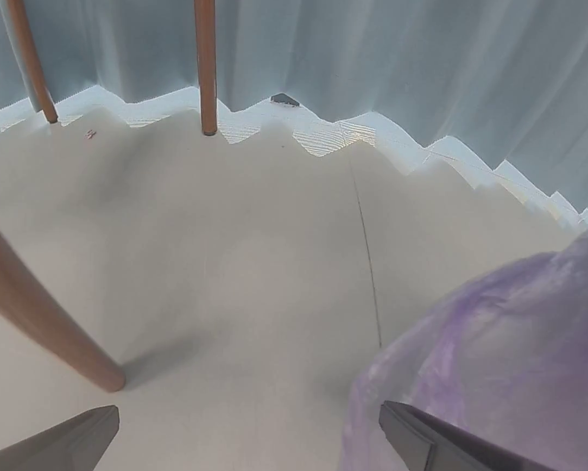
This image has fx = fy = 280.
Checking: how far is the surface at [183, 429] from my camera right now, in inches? approximately 8.0 inches
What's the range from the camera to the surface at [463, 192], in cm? approximately 56.9 centimeters
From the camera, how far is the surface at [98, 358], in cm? approximately 16.1 centimeters
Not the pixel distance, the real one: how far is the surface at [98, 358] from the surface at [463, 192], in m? approximately 0.673 meters
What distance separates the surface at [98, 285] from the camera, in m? approximately 0.267 meters
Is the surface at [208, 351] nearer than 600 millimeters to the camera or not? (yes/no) yes
